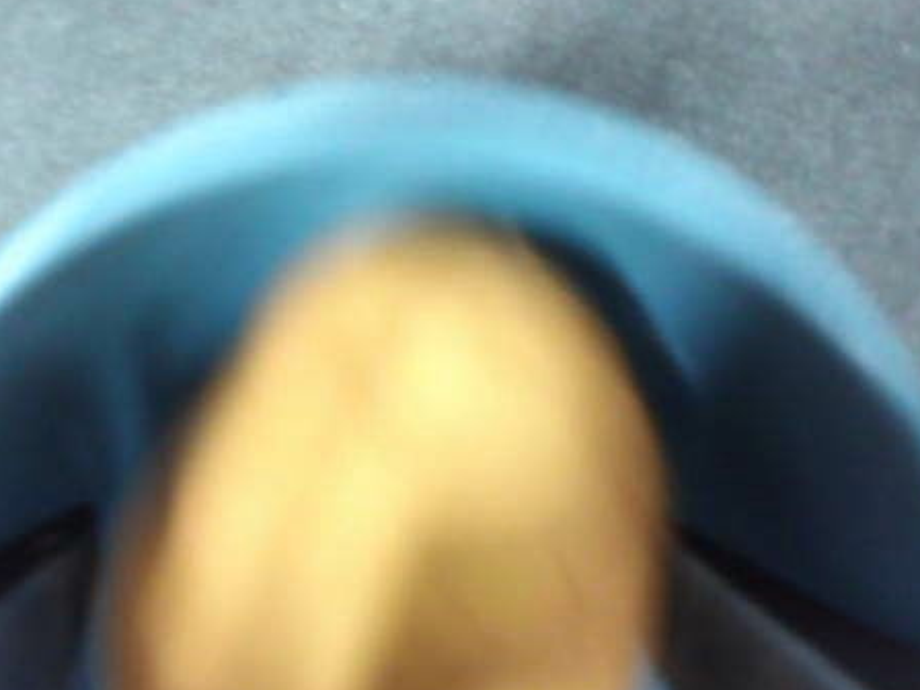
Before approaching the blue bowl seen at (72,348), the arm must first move 0.04 meters left and 0.03 meters up.
